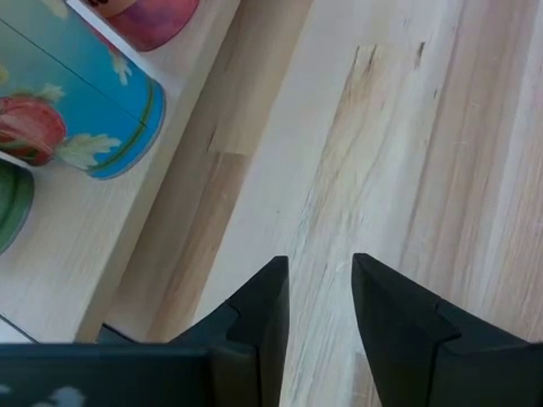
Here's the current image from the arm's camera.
* **depth to the spot at (312, 149):** 20.3 centimetres
* **deeper of the spot at (490, 294) and the spot at (301, 340):** the spot at (301, 340)
* **closest to lens, the spot at (537, 126) or the spot at (117, 127):** the spot at (537, 126)
* **distance from camera to the spot at (80, 25):** 16.3 centimetres
* **the spot at (449, 232) depth (from camera):** 15.4 centimetres
* **the spot at (537, 126) / the spot at (117, 127) distance:** 19.2 centimetres
